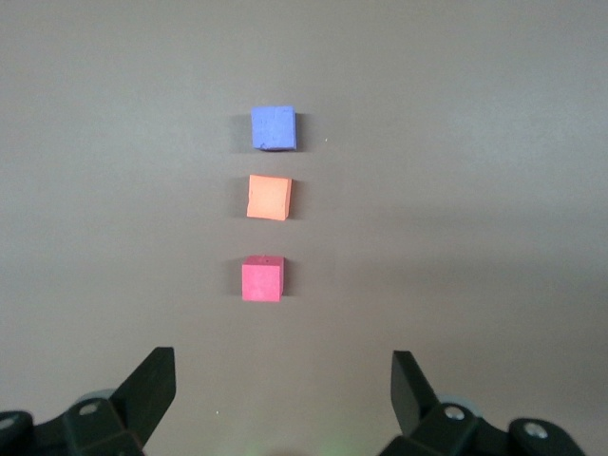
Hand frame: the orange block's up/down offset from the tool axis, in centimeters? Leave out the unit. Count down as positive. -8.7
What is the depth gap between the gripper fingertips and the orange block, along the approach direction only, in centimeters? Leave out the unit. 39.8
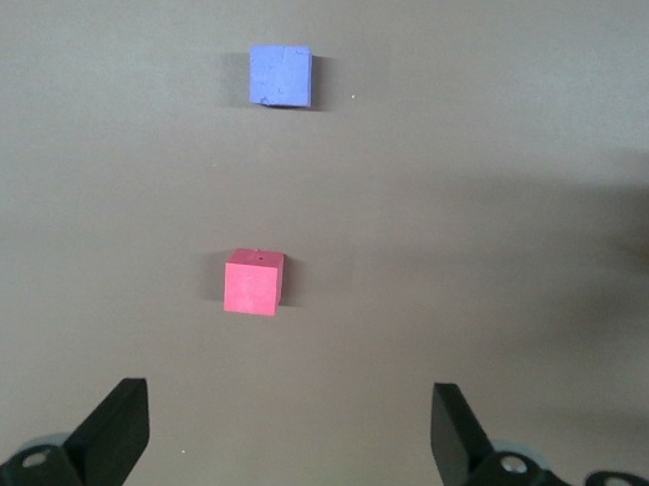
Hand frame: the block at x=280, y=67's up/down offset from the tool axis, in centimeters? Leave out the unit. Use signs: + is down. -19.8
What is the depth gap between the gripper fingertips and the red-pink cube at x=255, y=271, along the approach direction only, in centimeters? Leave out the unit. 38.7
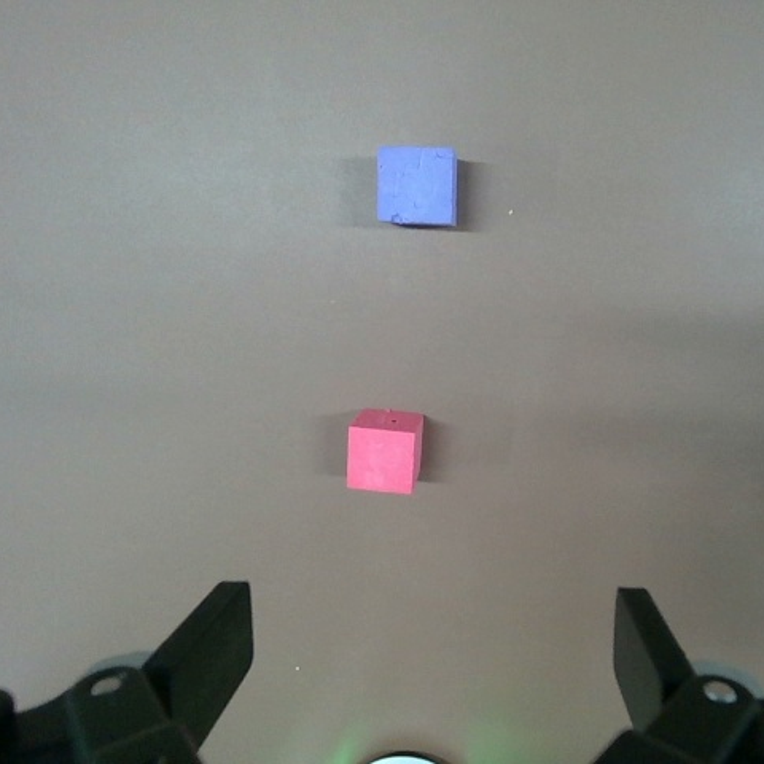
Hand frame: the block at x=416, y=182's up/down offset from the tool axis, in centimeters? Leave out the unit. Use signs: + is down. -19.9
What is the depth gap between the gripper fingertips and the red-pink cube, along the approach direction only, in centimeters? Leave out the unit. 38.8
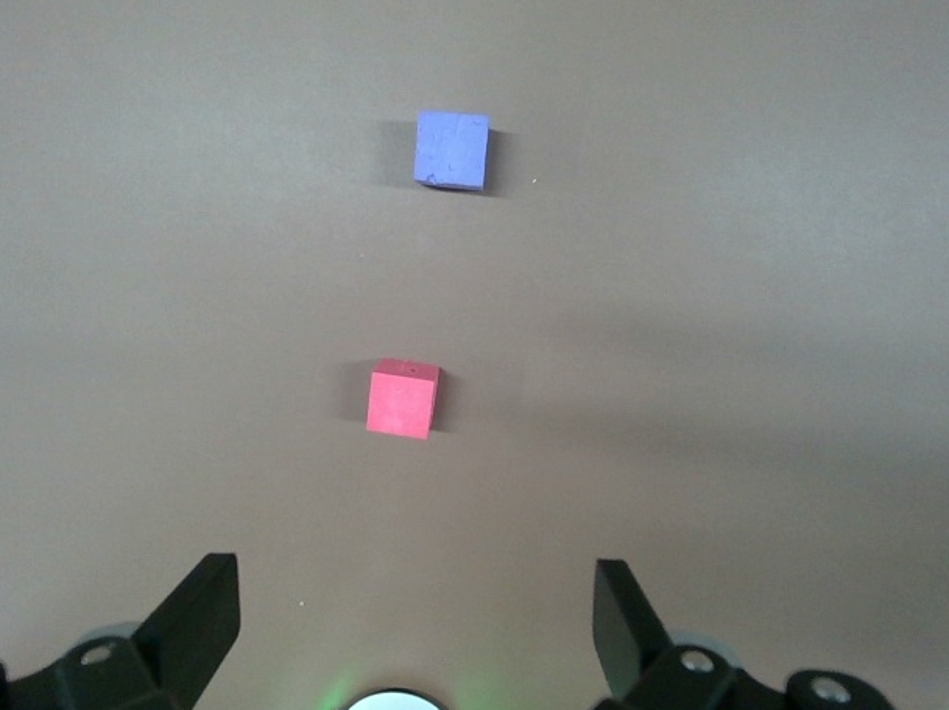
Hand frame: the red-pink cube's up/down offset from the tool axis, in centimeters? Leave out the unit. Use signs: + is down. -0.6
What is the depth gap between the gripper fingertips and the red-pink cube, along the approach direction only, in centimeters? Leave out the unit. 41.5
